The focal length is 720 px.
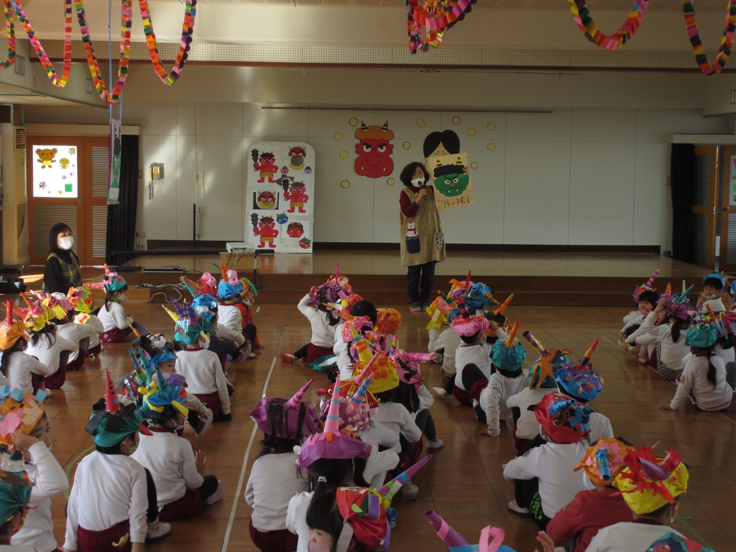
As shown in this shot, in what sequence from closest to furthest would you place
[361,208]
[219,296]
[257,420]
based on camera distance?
[257,420]
[219,296]
[361,208]

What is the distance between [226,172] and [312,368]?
7021 mm

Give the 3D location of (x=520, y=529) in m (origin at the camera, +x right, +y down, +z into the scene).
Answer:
(0.72, 1.20, 3.42)

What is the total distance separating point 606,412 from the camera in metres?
5.18

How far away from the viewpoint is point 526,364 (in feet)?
21.0

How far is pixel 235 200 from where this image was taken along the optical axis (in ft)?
40.4

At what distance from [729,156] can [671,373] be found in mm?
7005

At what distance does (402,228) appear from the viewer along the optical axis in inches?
340

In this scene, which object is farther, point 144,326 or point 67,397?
point 144,326

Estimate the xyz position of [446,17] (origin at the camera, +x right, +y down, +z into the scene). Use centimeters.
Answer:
(37, -124, 345)

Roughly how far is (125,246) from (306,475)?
31.9ft

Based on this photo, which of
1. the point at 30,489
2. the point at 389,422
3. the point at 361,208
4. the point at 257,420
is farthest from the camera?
the point at 361,208

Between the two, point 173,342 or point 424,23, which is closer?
point 424,23

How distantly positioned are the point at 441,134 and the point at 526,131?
4.81 feet

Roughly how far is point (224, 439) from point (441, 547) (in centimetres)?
179

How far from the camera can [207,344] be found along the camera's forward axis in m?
4.73

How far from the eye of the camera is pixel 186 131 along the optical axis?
12125 mm

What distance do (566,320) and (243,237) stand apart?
6.03 m

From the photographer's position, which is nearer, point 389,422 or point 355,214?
point 389,422

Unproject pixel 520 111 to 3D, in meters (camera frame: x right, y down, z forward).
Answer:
(2.61, -2.81, 12.33)

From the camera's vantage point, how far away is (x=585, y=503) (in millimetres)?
2632

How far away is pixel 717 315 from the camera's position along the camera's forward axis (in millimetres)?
5095

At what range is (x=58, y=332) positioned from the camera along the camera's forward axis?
5.76 metres
